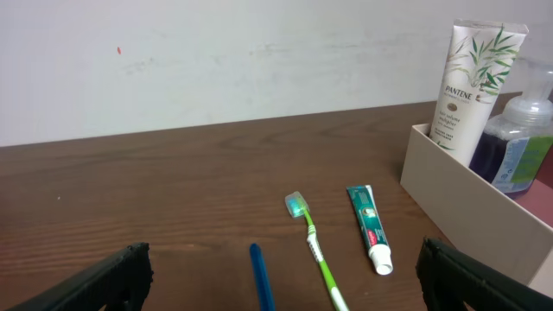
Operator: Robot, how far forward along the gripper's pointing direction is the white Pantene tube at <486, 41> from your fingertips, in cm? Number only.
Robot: 20.9
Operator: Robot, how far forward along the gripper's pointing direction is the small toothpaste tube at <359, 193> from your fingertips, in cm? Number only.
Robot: 23.8
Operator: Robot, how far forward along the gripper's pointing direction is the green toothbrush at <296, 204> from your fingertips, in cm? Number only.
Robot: 22.8
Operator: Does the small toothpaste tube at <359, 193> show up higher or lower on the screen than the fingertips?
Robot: higher
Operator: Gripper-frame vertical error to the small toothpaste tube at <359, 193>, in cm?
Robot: down 13.3
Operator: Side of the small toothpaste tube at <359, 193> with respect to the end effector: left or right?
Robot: right
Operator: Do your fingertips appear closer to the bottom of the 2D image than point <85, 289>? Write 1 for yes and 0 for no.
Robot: 0
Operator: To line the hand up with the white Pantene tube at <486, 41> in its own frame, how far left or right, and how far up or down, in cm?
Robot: right 19.4; up 5.4
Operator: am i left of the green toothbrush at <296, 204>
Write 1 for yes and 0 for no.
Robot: 1
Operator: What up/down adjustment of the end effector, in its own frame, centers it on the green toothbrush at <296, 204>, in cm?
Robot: down 14.3
